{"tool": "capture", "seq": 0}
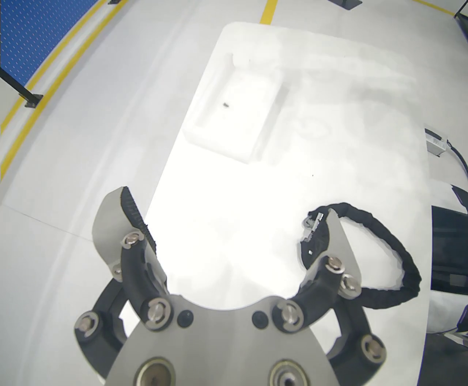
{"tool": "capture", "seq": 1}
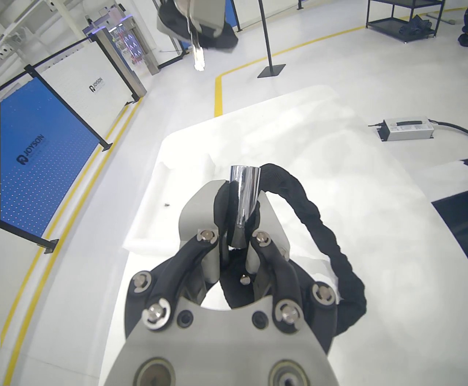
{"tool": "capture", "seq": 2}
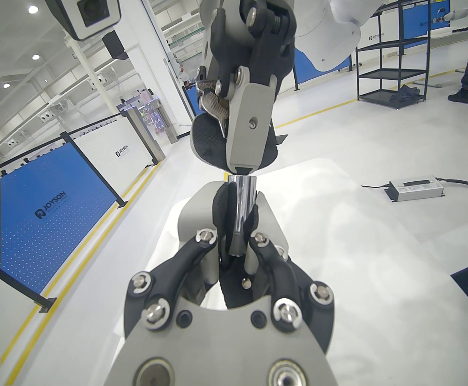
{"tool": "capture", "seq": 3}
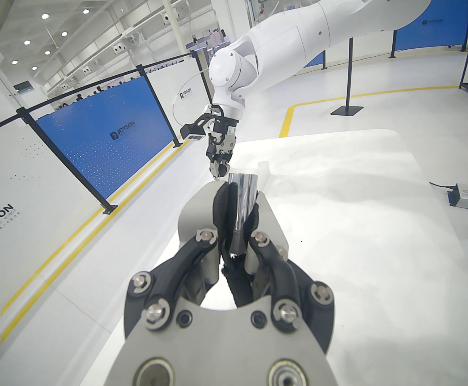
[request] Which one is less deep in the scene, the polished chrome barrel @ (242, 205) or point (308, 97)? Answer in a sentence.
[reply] The polished chrome barrel @ (242, 205) is nearer.
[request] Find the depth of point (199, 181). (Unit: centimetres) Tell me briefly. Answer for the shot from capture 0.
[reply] 38.9cm from the camera.
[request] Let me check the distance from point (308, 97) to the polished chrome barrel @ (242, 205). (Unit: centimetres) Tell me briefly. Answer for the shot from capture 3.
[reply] Looks like 353.1cm.
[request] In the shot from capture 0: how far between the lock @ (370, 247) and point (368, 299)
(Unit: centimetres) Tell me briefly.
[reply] Just about 9.6cm.
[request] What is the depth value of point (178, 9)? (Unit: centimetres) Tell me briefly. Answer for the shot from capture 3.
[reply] Roughly 435.8cm.
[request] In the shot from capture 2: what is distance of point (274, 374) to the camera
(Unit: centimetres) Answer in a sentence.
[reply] I'd estimate 4.8cm.
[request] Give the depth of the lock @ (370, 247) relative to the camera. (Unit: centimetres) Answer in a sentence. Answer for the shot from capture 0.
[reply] It's roughly 33.1cm from the lens.
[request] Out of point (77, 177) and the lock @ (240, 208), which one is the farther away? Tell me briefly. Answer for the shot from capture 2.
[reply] Point (77, 177), by depth.
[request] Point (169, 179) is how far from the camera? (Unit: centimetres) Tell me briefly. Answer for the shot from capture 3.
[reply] Maybe 212.0cm.
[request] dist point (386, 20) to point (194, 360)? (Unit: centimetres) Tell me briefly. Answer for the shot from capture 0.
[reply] ~275.7cm
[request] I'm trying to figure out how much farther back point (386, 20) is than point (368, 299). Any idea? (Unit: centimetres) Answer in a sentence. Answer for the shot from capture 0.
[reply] It's 116.7cm farther away.
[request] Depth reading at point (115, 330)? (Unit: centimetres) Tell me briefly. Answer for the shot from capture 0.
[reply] 6.9cm, roughly.
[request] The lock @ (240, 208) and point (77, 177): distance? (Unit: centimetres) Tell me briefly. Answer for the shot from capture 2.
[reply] Just about 269.7cm.
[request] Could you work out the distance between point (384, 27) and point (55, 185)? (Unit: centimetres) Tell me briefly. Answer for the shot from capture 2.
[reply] Roughly 682.7cm in a straight line.
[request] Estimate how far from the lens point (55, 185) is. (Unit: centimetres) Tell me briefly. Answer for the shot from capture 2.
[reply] Roughly 180.1cm.
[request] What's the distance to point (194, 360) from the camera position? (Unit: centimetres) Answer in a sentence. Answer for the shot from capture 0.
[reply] The camera is 5.1cm from point (194, 360).
